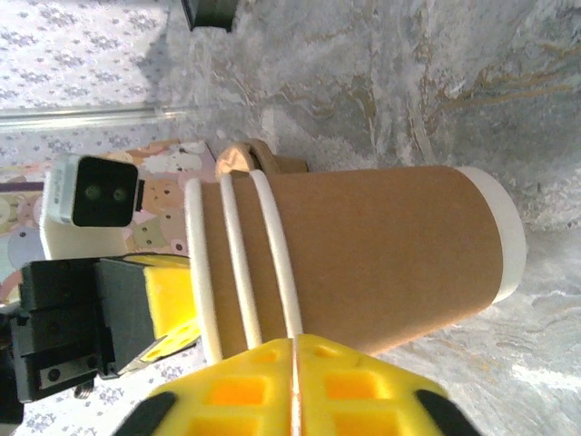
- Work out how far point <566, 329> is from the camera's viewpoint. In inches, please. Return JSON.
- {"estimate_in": 5.7}
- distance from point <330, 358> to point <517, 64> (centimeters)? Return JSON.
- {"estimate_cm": 13.9}
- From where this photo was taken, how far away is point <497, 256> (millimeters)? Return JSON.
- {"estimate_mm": 131}
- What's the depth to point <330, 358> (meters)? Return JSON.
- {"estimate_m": 0.077}
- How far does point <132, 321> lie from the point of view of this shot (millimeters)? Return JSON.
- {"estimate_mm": 172}
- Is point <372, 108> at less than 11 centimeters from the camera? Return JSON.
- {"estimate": false}
